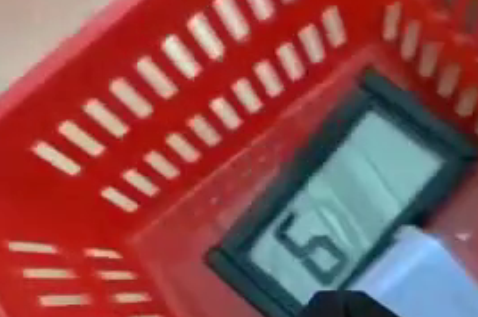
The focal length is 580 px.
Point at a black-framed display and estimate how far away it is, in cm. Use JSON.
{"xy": [343, 219], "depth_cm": 13.8}
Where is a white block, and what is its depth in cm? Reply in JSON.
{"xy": [446, 305], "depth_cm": 11.9}
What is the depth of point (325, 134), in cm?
14.4
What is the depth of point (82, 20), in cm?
17.6
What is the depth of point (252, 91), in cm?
14.4
